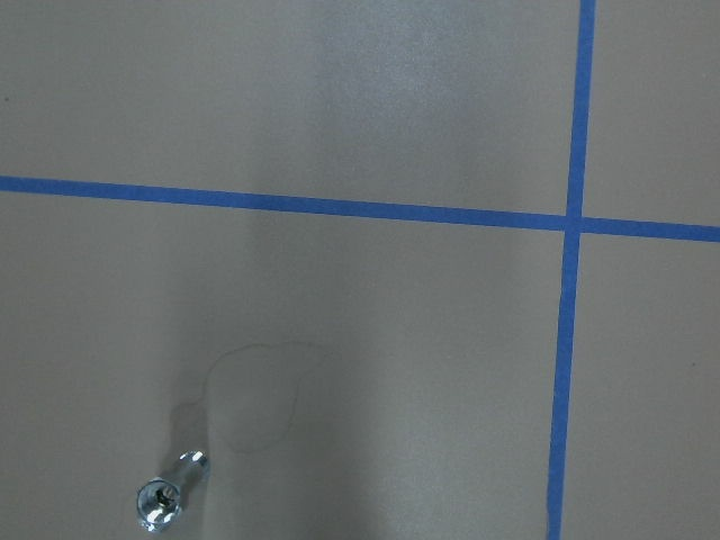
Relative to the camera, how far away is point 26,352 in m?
0.342

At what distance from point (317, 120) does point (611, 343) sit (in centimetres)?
23.9

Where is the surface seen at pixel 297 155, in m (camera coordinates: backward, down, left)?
(-0.341, -0.074, 0.041)

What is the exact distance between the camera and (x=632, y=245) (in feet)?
1.099

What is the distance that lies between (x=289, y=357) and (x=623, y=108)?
0.890 feet

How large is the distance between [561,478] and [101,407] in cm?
30.2

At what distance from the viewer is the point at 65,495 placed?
33.9 cm

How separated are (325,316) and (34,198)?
0.687ft

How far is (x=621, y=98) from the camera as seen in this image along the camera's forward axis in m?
0.337

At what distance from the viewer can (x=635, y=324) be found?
33.4 cm

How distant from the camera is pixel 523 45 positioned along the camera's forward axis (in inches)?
13.36

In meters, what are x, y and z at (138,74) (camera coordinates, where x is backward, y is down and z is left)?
(-0.344, -0.128, 0.147)

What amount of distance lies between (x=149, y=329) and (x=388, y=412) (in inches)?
6.54

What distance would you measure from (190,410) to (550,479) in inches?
9.33

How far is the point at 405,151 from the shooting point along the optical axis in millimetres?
340

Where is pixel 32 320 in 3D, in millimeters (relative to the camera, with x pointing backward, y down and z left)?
(-342, 35, 217)

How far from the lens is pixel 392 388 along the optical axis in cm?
33.7

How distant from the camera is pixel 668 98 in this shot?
1.104 feet
